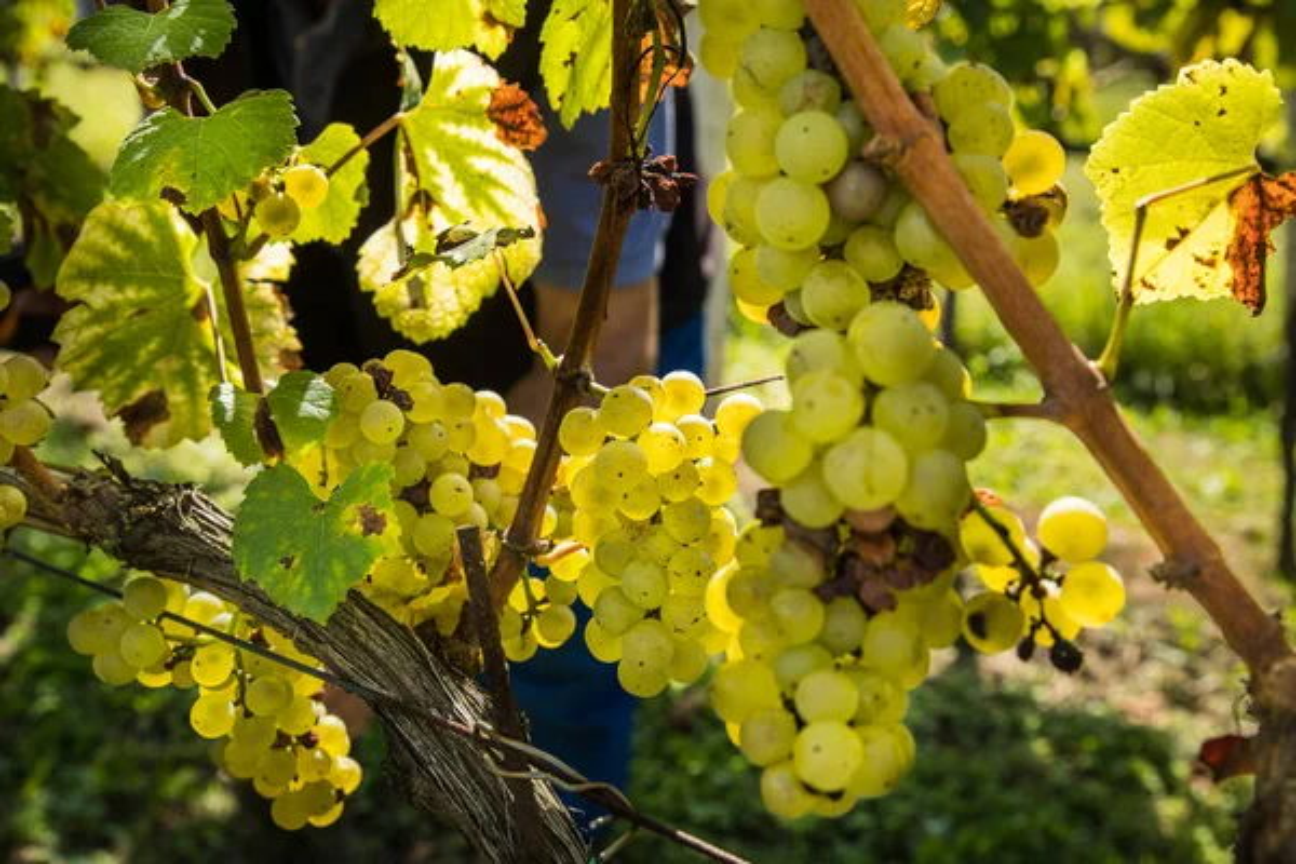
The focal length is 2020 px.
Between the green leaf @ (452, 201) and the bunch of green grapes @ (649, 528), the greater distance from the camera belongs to the green leaf.
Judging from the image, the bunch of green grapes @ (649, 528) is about 5 inches long.
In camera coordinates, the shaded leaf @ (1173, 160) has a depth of 28 inches.
